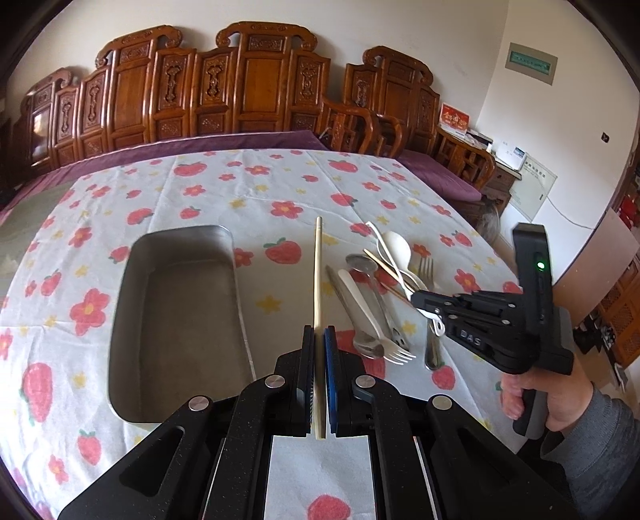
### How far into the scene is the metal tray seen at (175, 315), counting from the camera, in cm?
Around 22.9 cm

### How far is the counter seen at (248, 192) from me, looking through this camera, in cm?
Around 42.5 cm

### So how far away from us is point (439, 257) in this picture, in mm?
Around 394 mm

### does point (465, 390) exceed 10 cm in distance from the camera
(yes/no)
Yes

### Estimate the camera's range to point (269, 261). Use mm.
Around 313 mm

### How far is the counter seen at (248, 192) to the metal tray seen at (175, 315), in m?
Around 0.276 m

